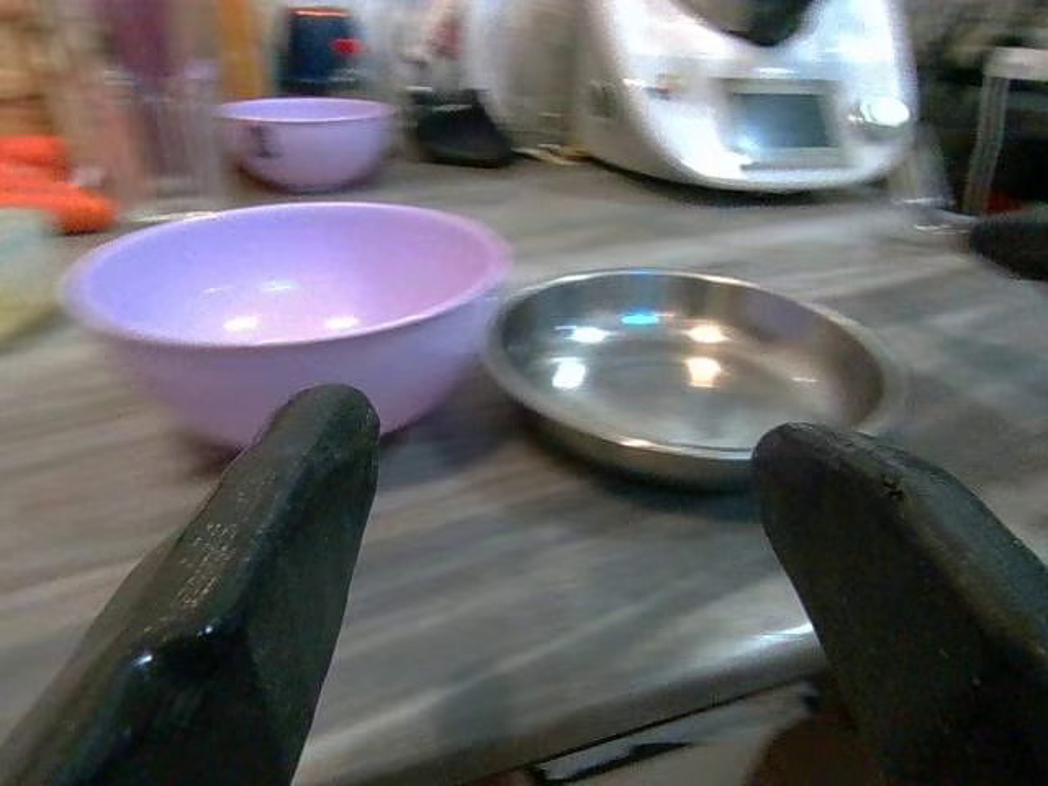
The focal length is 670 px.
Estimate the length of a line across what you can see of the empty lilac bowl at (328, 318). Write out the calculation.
True size ≈ 11.4 cm
Edges: (104, 339), (497, 304)
Size in pixels = sqrt((497 - 104)^2 + (339 - 304)^2) = 395 px
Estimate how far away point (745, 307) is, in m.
0.30
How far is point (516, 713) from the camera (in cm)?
15.3
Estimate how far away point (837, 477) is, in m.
0.08
